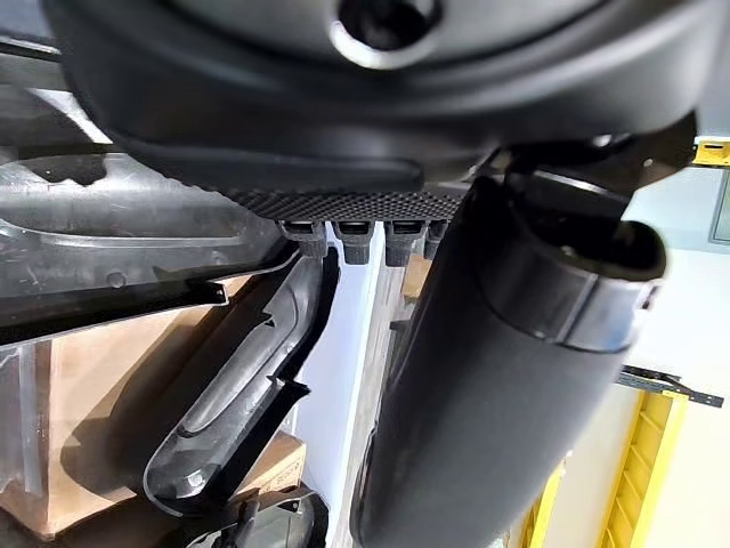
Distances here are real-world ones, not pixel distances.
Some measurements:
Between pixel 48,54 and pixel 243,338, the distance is 21.4 cm.
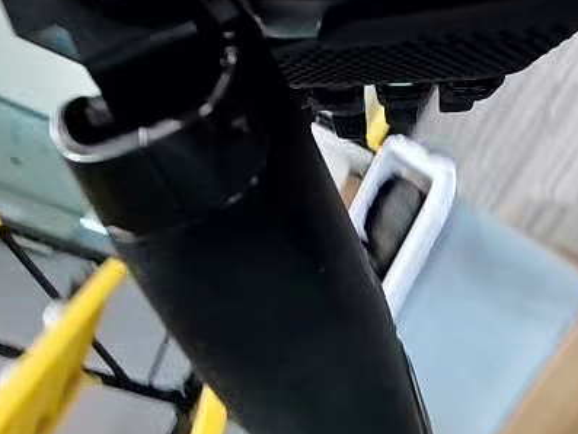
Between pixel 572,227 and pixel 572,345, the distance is 35.7 cm.
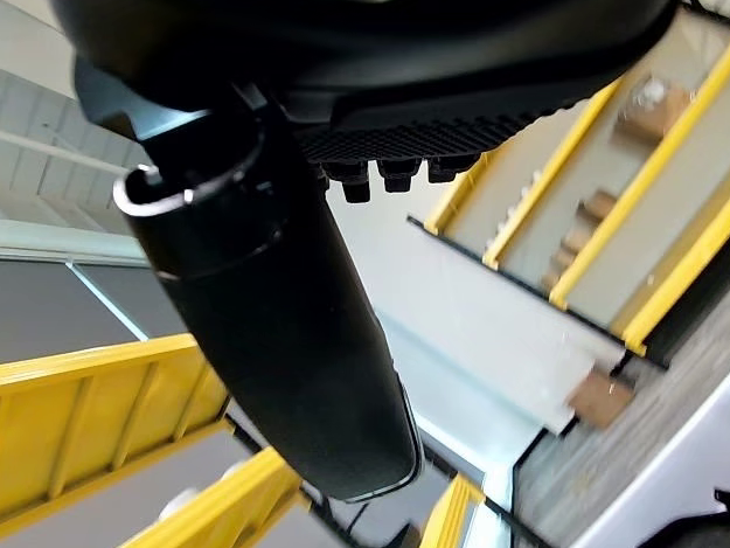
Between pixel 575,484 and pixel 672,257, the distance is 111.8 cm.
